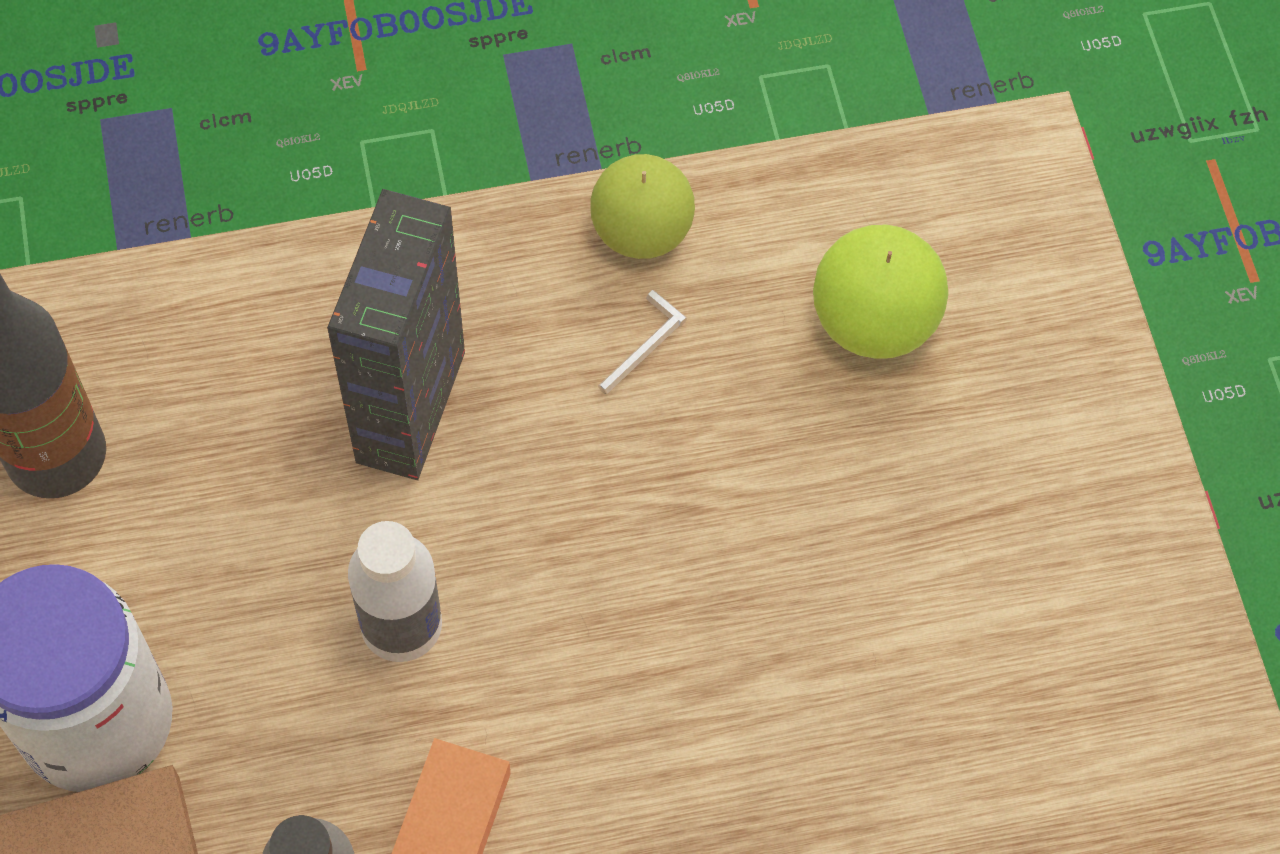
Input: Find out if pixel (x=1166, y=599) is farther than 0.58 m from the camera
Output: Yep.
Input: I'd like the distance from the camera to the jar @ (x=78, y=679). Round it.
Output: 1.2 m.
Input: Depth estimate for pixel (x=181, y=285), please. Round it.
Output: 1.4 m.
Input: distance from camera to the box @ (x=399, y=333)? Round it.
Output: 1.2 m.
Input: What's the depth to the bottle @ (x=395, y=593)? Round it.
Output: 1.2 m.
